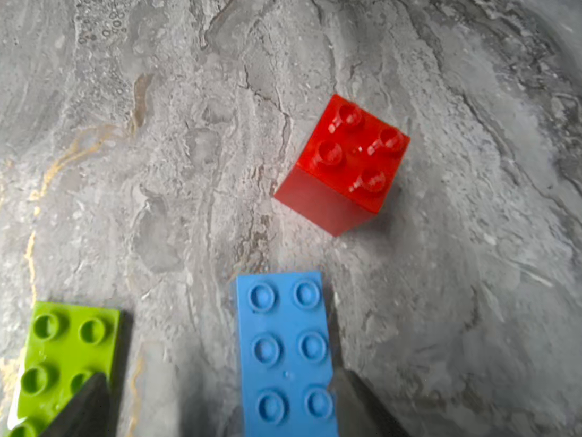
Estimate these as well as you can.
1. I'd like the distance from the camera to pixel [179, 322].
Somewhere near 0.138 m.
2. How far away from the viewer does pixel [261, 329] sit?
Maybe 0.132 m.
3. Distance between pixel [261, 329] and pixel [329, 264] please
Around 0.042 m, point to point.
